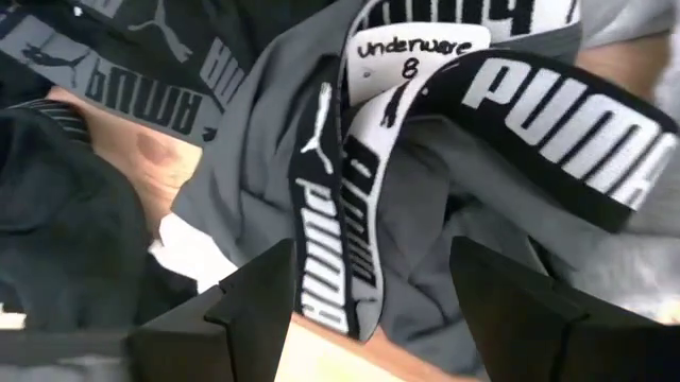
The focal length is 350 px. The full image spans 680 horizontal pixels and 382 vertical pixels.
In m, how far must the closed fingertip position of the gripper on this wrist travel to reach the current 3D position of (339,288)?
0.051

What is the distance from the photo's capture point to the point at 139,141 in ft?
0.755

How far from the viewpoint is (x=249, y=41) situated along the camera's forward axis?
0.584ft

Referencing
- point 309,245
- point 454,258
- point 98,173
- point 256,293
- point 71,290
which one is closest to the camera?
point 256,293

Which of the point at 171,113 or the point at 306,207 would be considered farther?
the point at 171,113

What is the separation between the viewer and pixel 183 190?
194mm

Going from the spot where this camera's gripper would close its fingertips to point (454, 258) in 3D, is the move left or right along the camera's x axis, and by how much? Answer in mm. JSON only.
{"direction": "right", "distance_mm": 21}

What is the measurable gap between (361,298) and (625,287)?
0.105 meters

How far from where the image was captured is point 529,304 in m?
0.067

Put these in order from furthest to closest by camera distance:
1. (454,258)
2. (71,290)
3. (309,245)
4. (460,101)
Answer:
1. (71,290)
2. (309,245)
3. (460,101)
4. (454,258)

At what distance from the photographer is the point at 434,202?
14.6 cm

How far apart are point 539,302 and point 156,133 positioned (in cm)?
23.4

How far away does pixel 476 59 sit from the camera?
0.380 feet

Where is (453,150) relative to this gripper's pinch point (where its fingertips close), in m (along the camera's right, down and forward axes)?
(0.032, -0.035, 0.028)

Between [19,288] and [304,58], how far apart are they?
0.209 meters

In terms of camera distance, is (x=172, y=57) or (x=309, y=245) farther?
(x=172, y=57)

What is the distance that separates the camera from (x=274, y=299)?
0.081m

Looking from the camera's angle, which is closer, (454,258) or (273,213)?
(454,258)

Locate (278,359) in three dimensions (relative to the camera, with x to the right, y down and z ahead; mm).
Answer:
(-17, 43, 87)

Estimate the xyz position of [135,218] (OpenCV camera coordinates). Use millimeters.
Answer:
(-134, 17, 217)

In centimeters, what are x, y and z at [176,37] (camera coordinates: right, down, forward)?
(-9.2, -8.4, 18.5)

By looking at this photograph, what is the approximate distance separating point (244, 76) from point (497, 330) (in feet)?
0.534

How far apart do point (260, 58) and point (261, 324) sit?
0.123 meters

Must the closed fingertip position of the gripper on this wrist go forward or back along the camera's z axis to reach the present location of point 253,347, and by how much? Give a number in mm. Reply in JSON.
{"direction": "back", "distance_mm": 41}

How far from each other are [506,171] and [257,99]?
0.365 ft

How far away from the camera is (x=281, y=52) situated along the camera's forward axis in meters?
0.152

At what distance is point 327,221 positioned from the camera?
0.465 feet
